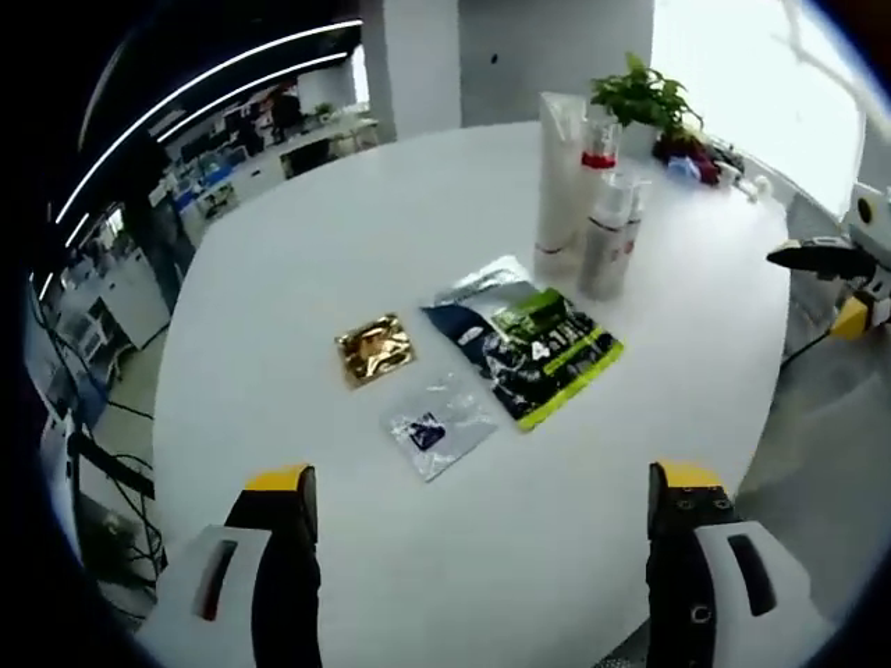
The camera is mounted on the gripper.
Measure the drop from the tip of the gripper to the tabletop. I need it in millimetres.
64
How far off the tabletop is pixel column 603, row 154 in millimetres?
130
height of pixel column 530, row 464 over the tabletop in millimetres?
0
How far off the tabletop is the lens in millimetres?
192
